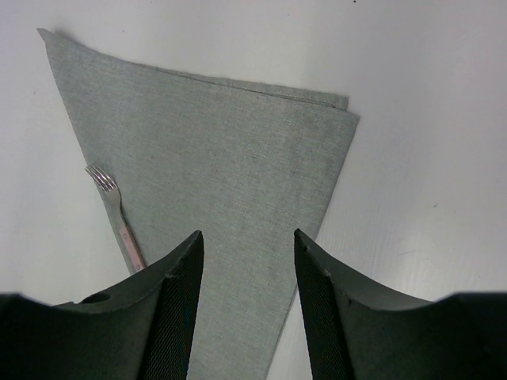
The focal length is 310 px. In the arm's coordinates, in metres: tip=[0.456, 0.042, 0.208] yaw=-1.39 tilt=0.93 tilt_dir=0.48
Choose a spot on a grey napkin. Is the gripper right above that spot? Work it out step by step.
Grey napkin: pixel (234, 160)
Going straight down, the gripper lands at: (316, 212)
Offset right in the picture ≈ -0.094 m
Offset up in the picture ≈ 0.060 m
Picture right, in the arm's axes = (cos(yaw), sin(yaw)) = (cos(-1.39), sin(-1.39)) = (0.180, -0.984)
Picture up, in the arm's axes = (-sin(yaw), cos(yaw)) = (0.984, 0.180)
Move = offset right × picture right + offset up × picture up = -0.094 × (0.180, -0.984) + 0.060 × (0.984, 0.180) = (0.042, 0.103) m
Target = tip + move = (0.456, 0.042) + (0.042, 0.103) = (0.498, 0.145) m
Length of the move = √(0.042² + 0.103²) = 0.111 m
Lined up (within 0.02 m)? 0.111 ≥ 0.02, so no
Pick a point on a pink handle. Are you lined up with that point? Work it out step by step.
Pink handle: pixel (127, 237)
Going straight down, the gripper lands at: (316, 212)
Offset right in the picture ≈ -0.256 m
Offset up in the picture ≈ -0.040 m
Picture right, in the arm's axes = (cos(yaw), sin(yaw)) = (cos(-1.39), sin(-1.39)) = (0.180, -0.984)
Picture up, in the arm's axes = (-sin(yaw), cos(yaw)) = (0.984, 0.180)
Move = offset right × picture right + offset up × picture up = -0.256 × (0.180, -0.984) + (-0.040) × (0.984, 0.180) = (-0.085, 0.245) m
Target = tip + move = (0.456, 0.042) + (-0.085, 0.245) = (0.371, 0.287) m
Length of the move = √((-0.085)² + 0.245²) = 0.259 m
Lined up (within 0.02 m)? 0.259 ≥ 0.02, so no
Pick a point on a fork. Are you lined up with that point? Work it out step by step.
Fork: pixel (103, 180)
Going straight down, the gripper lands at: (316, 212)
Offset right in the picture ≈ -0.302 m
Offset up in the picture ≈ 0.041 m
Picture right, in the arm's axes = (cos(yaw), sin(yaw)) = (cos(-1.39), sin(-1.39)) = (0.180, -0.984)
Picture up, in the arm's axes = (-sin(yaw), cos(yaw)) = (0.984, 0.180)
Move = offset right × picture right + offset up × picture up = -0.302 × (0.180, -0.984) + 0.041 × (0.984, 0.180) = (-0.014, 0.305) m
Target = tip + move = (0.456, 0.042) + (-0.014, 0.305) = (0.442, 0.347) m
Length of the move = √((-0.014)² + 0.305²) = 0.305 m
Lined up (within 0.02 m)? 0.305 ≥ 0.02, so no
